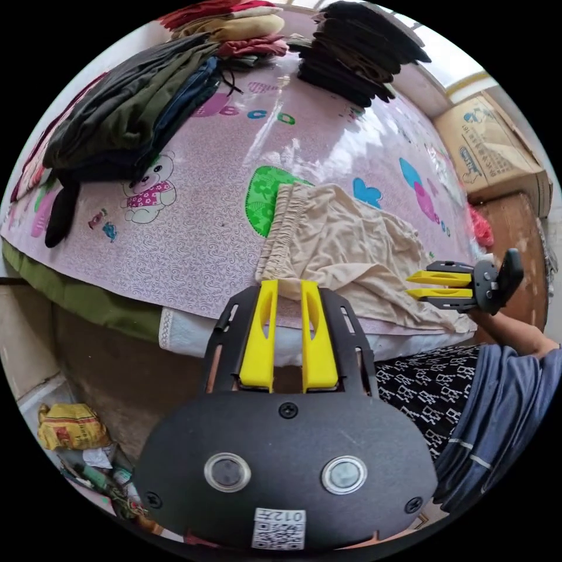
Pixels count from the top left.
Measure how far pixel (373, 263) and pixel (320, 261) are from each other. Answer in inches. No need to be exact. Pixel (373, 263) and pixel (320, 261) are 5 inches apart.
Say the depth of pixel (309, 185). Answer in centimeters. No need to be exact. Measured from the camera, pixel (309, 185) is 27 centimeters away.
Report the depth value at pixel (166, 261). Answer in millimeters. The estimated depth of pixel (166, 261) from the camera is 216 millimeters.
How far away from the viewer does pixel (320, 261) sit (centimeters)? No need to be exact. The estimated depth of pixel (320, 261) from the camera is 27 centimeters.
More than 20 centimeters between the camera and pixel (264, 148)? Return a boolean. true
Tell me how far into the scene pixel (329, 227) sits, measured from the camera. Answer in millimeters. Relative to the camera, pixel (329, 227) sits at a depth of 284 millimeters.
